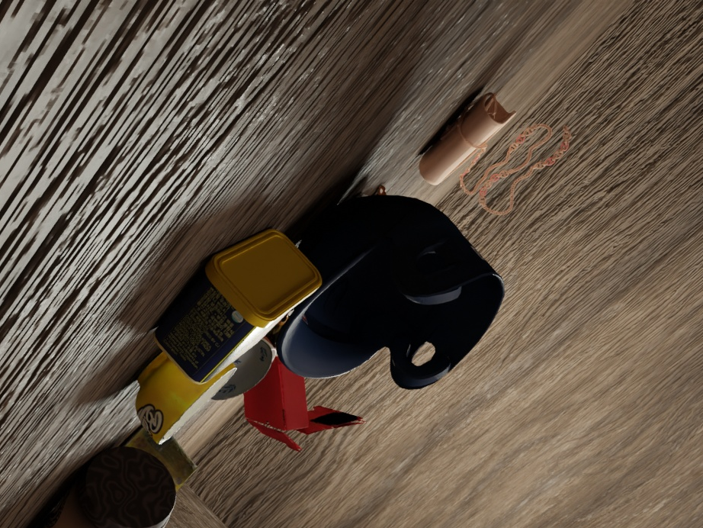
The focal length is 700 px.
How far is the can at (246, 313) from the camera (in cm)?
65.3
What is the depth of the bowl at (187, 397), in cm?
76.1
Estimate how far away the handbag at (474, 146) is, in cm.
114.1
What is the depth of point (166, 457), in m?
1.05
